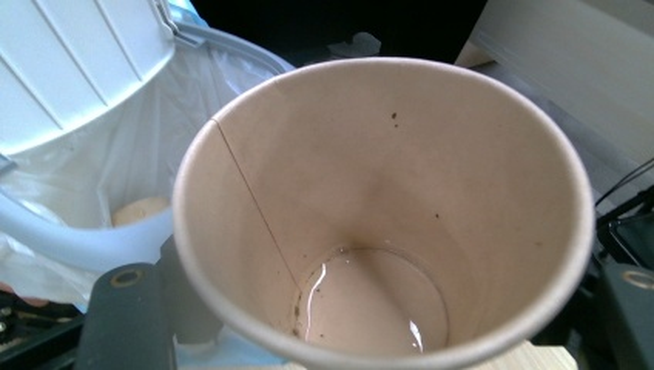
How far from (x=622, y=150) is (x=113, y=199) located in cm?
160.5

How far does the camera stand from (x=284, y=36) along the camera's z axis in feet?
5.120

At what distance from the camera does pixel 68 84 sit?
0.711 feet

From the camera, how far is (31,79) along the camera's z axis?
0.200 meters

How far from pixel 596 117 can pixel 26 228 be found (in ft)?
5.423

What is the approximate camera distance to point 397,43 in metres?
1.570

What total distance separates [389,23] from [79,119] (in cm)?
158.9

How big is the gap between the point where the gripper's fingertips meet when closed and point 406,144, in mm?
35

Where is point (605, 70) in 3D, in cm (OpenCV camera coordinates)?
(100.5, -41.2, 119.9)

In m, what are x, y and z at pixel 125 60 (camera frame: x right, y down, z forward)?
(-0.147, -0.091, 0.244)

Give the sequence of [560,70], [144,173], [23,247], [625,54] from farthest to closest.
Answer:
[560,70]
[625,54]
[144,173]
[23,247]

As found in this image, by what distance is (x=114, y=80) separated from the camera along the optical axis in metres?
0.241

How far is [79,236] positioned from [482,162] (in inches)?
6.59

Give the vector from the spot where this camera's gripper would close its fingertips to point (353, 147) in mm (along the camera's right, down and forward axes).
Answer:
(2, -22, 24)

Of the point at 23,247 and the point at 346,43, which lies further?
the point at 346,43

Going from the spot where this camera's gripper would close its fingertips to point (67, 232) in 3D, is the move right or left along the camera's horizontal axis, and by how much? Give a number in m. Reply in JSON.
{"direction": "left", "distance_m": 0.125}

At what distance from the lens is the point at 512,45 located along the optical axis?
147.1 cm

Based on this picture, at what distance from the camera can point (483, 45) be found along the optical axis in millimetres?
1605

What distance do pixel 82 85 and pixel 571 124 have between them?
2017mm

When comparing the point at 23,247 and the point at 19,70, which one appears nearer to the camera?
the point at 23,247

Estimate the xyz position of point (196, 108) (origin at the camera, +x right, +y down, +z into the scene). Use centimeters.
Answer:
(-12.6, -7.3, 32.4)

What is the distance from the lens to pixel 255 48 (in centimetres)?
25.3

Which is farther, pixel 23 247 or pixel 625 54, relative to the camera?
pixel 625 54

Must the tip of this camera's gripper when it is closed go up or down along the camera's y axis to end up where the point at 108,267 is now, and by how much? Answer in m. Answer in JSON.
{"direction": "down", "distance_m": 0.030}

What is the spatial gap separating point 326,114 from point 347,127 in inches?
0.41

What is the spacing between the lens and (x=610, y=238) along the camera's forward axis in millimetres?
801

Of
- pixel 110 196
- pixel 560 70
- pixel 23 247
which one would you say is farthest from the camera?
pixel 560 70
